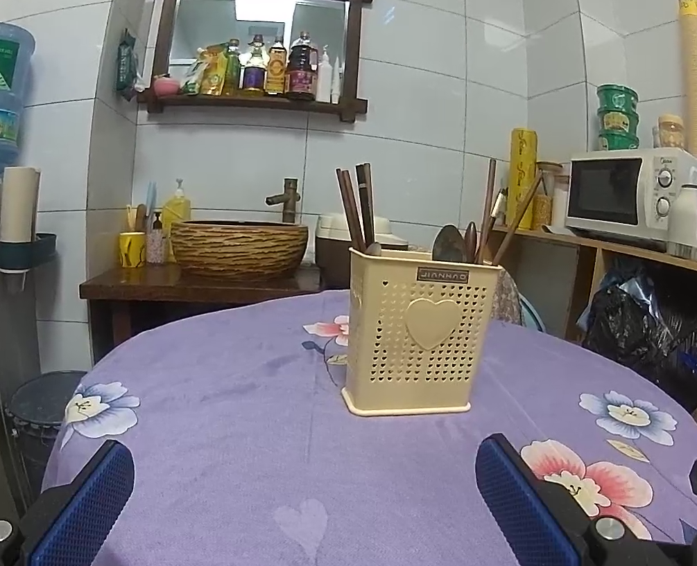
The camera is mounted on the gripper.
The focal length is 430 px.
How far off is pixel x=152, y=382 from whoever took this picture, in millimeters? ~406 mm.
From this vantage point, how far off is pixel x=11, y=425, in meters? ~0.697 m.
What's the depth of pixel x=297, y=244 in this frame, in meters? ~1.102 m.
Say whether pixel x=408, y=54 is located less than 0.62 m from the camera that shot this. Nope.
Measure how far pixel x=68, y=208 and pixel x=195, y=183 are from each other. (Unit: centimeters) ~50.3 cm.
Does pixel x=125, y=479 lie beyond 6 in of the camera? Nope.
